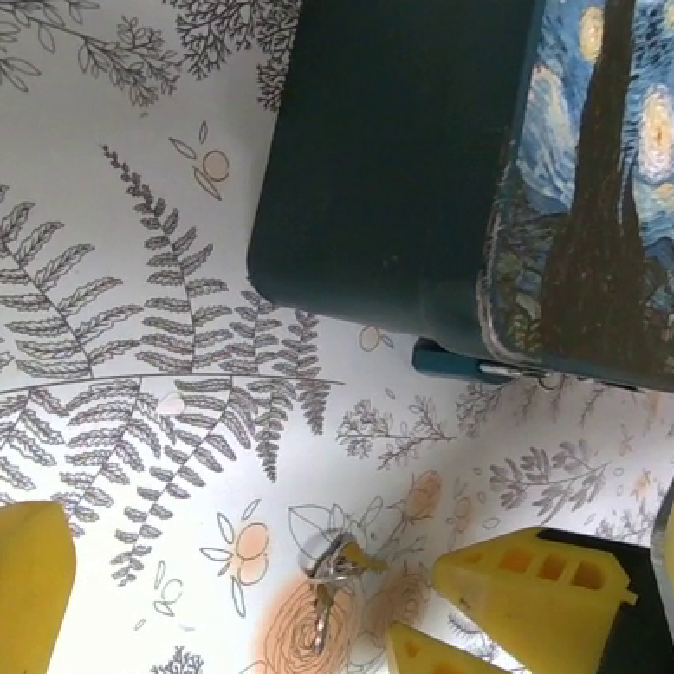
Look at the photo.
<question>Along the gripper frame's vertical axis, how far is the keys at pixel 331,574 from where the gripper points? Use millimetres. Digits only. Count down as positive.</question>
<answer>98</answer>
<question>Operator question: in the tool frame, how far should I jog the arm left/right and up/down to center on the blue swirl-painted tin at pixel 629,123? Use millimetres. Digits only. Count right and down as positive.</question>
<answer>60, -37</answer>
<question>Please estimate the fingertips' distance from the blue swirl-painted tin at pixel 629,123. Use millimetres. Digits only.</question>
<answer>110</answer>
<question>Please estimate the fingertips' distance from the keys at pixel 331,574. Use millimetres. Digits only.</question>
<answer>125</answer>
